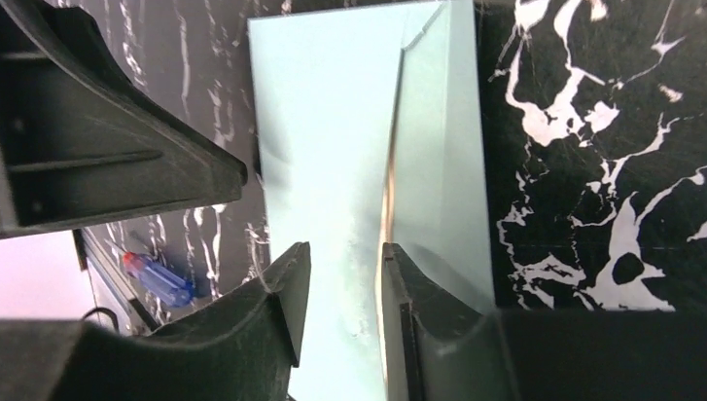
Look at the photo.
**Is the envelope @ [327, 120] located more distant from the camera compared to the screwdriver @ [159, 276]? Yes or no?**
no

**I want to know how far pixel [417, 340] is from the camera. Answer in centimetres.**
around 7.2 cm

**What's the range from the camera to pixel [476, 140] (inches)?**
around 5.2 in

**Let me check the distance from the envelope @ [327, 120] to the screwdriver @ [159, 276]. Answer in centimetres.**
around 26.4 cm

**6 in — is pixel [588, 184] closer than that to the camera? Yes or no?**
yes

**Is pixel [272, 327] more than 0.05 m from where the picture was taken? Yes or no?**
yes

